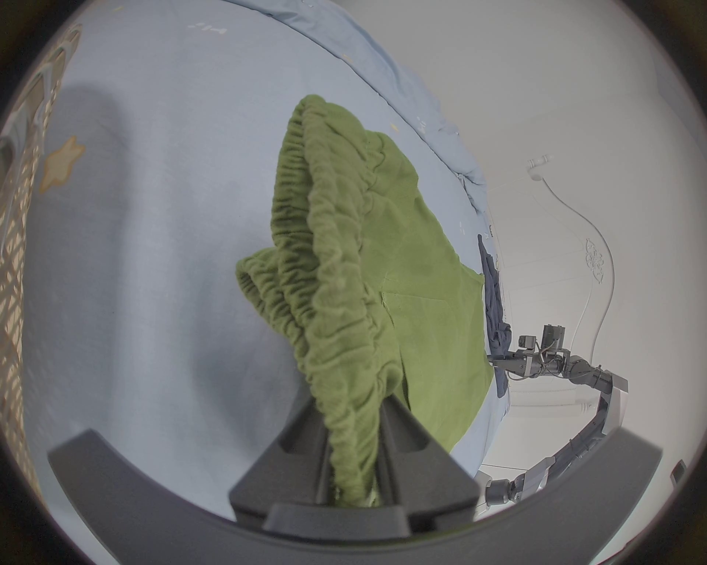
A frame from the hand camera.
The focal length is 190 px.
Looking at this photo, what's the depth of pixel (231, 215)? around 91 millimetres
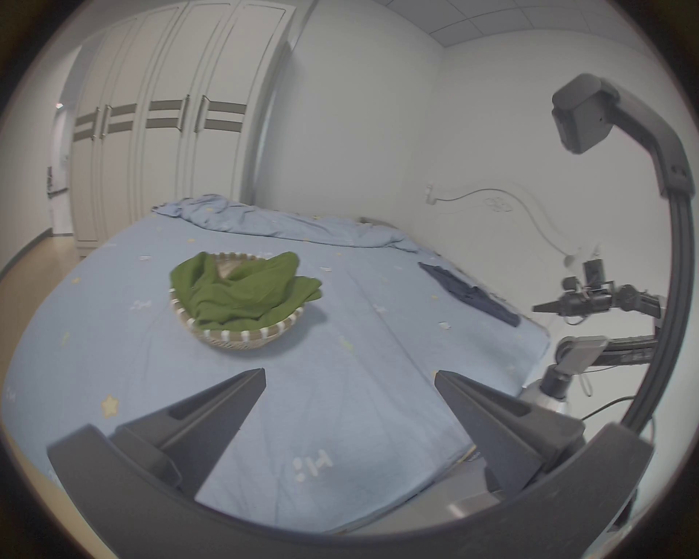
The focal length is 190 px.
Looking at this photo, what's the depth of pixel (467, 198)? around 1239 millimetres
